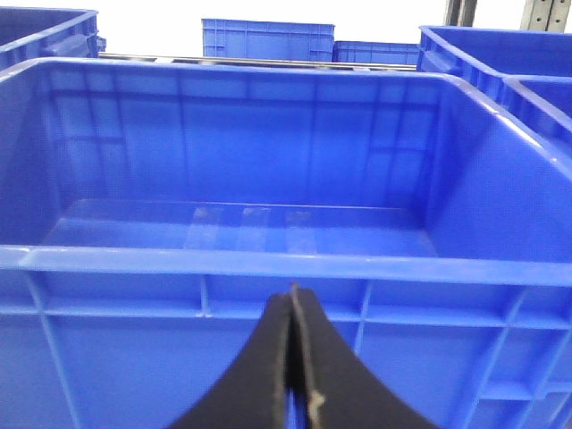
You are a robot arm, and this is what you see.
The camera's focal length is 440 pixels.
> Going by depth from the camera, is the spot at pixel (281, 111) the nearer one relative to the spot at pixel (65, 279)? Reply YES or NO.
NO
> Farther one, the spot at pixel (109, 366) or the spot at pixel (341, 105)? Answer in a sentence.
Of the spot at pixel (109, 366) and the spot at pixel (341, 105), the camera is farther from the spot at pixel (341, 105).
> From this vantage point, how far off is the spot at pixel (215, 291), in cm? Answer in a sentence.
The z-distance from the camera to the spot at pixel (215, 291) is 17.9cm.
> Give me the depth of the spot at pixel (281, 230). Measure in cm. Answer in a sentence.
Judging by eye, the spot at pixel (281, 230) is 44.1cm from the camera.
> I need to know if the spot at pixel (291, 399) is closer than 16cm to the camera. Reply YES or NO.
YES
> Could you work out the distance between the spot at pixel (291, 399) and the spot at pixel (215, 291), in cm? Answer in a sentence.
Measured point to point, the spot at pixel (291, 399) and the spot at pixel (215, 291) are 8.2cm apart.
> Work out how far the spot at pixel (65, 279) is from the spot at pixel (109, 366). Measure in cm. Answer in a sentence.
The direct distance between the spot at pixel (65, 279) and the spot at pixel (109, 366) works out to 5.2cm.
